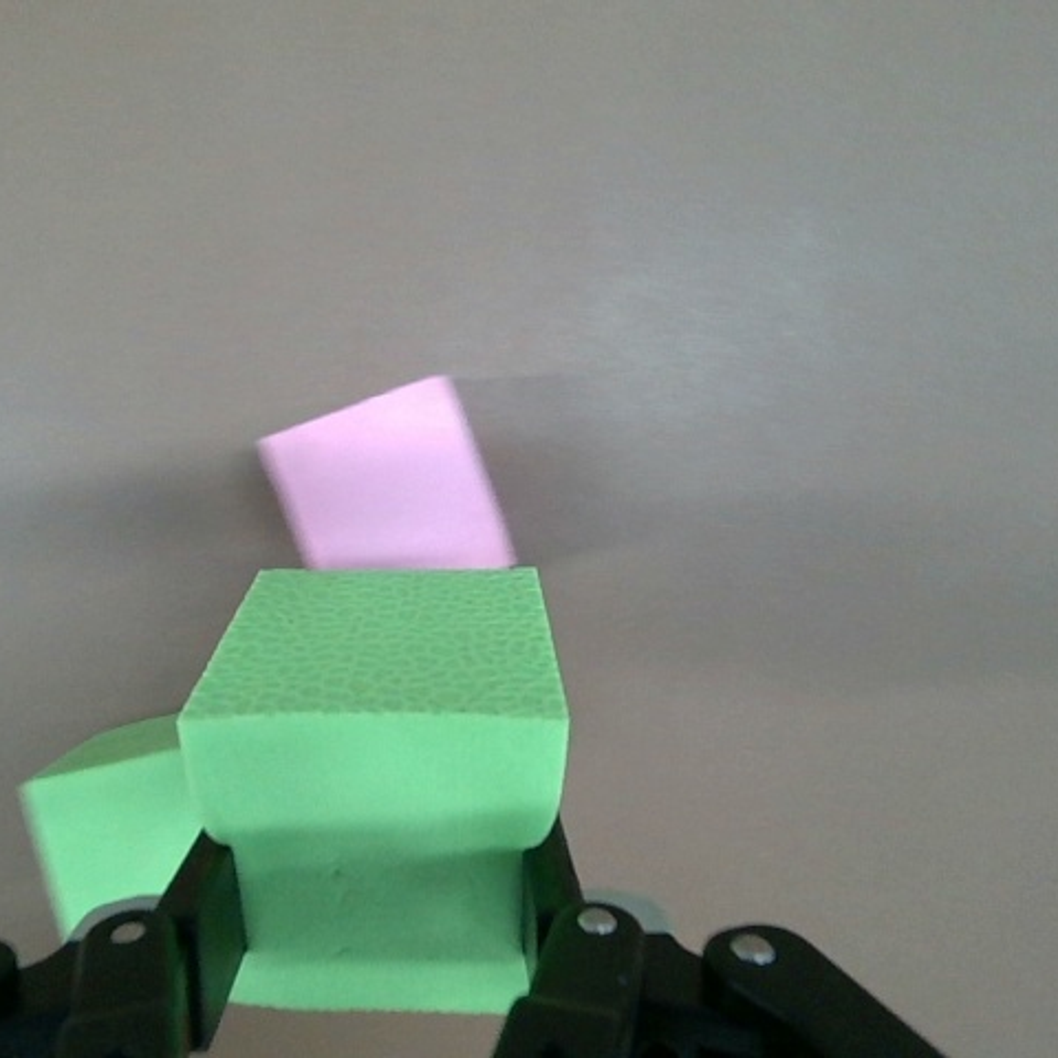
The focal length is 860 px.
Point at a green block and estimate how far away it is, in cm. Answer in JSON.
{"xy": [375, 717], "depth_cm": 13.1}
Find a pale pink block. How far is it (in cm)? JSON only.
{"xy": [380, 483], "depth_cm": 25.6}
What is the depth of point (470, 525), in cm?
25.5
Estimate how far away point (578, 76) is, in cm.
29.3
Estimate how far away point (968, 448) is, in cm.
30.1
